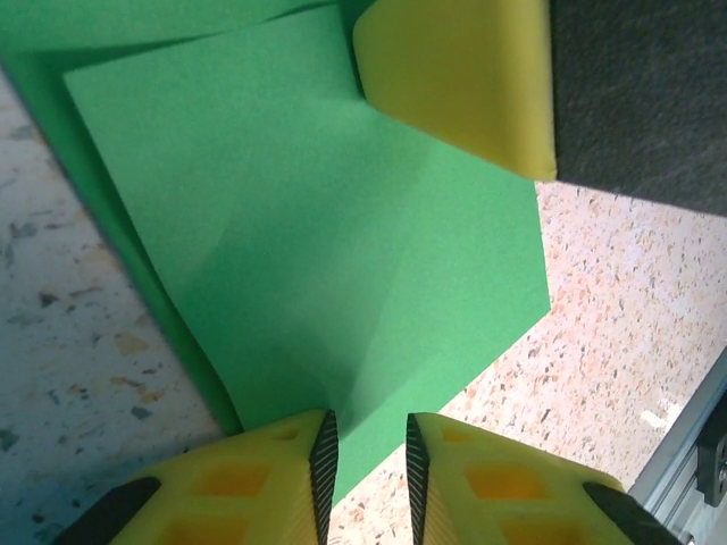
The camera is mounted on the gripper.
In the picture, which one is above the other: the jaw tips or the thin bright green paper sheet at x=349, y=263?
the thin bright green paper sheet at x=349, y=263
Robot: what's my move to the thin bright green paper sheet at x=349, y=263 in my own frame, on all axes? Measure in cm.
left: 0.4 cm, up: 3.3 cm, forward: 1.3 cm
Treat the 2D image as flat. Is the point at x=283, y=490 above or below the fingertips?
below
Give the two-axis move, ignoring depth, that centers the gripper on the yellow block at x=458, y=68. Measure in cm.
right: 1.2 cm, up: 7.0 cm
